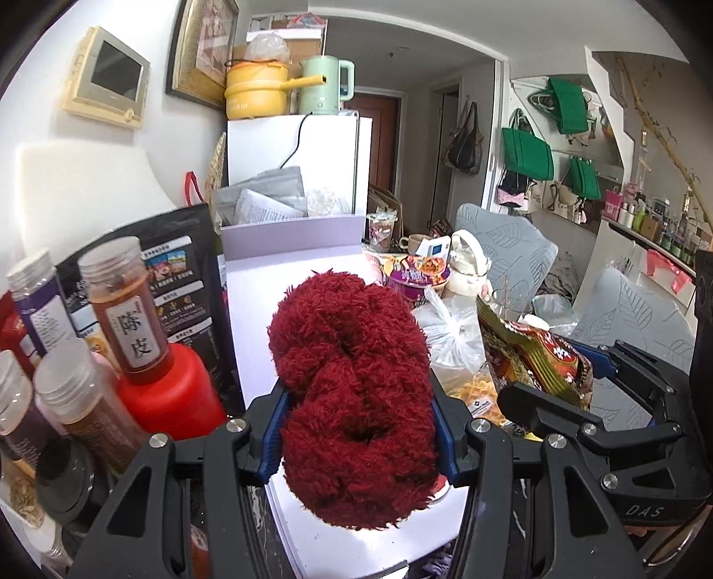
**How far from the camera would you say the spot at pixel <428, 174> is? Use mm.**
2904

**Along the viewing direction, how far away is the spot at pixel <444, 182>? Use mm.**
2656

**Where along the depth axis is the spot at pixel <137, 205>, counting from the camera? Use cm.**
35

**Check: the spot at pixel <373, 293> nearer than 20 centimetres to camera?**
yes

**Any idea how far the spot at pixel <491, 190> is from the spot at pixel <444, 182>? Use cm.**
110

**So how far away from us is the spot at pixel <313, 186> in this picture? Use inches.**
35

